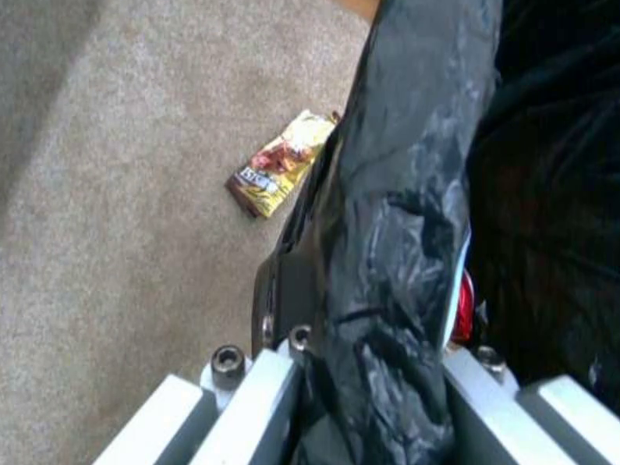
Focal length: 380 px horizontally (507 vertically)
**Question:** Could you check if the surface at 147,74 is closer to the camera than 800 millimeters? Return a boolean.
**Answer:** True

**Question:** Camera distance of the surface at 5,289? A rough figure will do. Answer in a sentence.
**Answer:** The camera is 391 millimeters from the surface at 5,289.

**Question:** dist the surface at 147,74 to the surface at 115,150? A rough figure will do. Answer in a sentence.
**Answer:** That's roughly 104 millimeters.

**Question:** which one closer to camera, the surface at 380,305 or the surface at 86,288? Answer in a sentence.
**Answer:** It looks like the surface at 380,305 is nearer.

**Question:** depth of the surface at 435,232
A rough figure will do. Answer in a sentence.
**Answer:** The surface at 435,232 sits about 76 millimeters away.

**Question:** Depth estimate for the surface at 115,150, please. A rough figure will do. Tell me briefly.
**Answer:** About 483 millimeters from the camera.

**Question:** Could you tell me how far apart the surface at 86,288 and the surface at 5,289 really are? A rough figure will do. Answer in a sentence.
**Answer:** My estimate is 78 millimeters.

